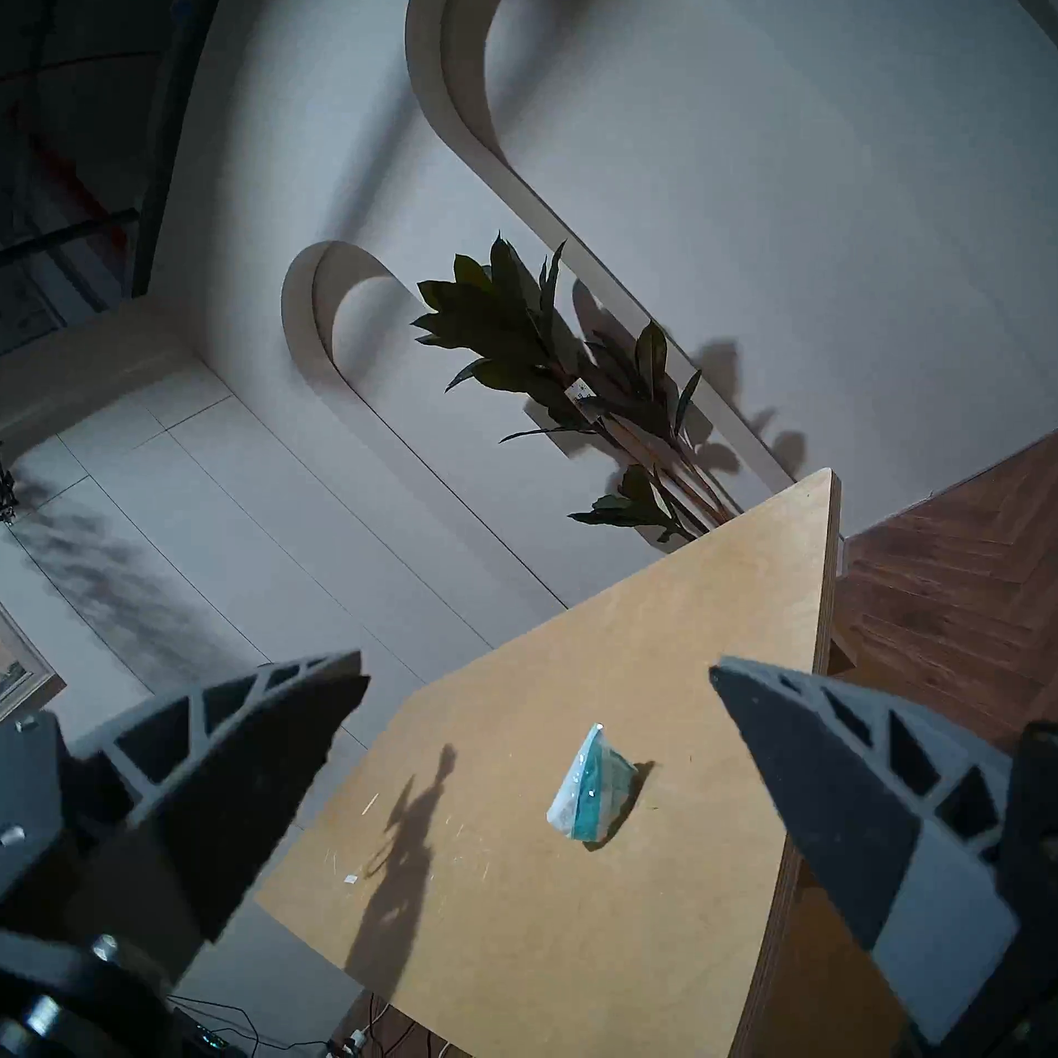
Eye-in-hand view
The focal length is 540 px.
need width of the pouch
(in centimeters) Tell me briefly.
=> 5.4 centimeters
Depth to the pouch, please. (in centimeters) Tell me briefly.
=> I'd estimate 39.3 centimeters.
